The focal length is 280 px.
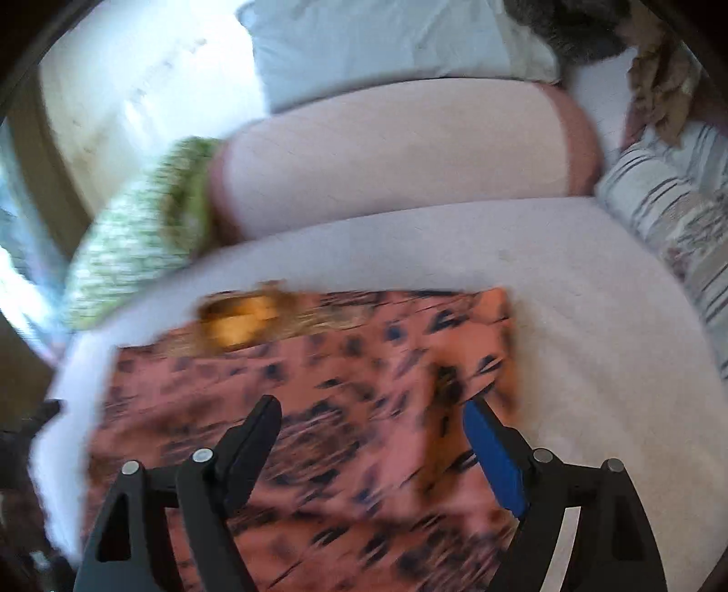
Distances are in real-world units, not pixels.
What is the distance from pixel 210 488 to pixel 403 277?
0.26m

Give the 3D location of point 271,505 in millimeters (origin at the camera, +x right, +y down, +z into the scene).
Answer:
(-66, 132, 153)

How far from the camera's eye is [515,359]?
0.19m

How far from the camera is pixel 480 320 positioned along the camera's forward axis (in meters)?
0.22

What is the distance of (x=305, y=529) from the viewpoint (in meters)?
0.14

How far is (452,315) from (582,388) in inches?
4.99

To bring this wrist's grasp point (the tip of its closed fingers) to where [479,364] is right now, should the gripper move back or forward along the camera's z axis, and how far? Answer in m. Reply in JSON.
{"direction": "forward", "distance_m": 0.065}

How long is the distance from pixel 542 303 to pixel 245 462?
0.853 feet

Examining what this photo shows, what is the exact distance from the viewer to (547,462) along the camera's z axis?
62 millimetres

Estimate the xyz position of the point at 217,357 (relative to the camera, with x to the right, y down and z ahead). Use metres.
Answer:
(-0.155, 0.044, 0.259)

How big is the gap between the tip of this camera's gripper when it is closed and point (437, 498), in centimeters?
8.6

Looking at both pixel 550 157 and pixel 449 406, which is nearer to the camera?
pixel 449 406

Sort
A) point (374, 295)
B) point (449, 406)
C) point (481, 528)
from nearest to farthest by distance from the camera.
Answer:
point (481, 528), point (449, 406), point (374, 295)

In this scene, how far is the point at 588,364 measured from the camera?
172 millimetres

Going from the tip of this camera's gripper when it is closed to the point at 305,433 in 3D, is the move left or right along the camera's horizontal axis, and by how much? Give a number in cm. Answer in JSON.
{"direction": "left", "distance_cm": 4.6}

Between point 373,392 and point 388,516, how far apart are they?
9.1 cm

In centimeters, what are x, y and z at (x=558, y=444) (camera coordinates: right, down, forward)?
(12.9, 8.7, 14.2)

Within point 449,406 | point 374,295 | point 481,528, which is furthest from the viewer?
point 374,295

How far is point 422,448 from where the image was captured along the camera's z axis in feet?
0.52

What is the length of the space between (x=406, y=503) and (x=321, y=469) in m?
0.06

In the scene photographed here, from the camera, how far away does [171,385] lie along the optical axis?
0.24 m

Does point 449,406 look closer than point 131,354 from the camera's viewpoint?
Yes

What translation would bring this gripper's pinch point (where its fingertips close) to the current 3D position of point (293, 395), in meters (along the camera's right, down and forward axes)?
(-0.061, 0.028, 0.085)

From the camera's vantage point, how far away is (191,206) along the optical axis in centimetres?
47.1

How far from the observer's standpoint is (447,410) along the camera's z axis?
0.18 metres

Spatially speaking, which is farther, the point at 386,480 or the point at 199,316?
the point at 199,316

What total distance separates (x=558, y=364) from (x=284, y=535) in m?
0.24
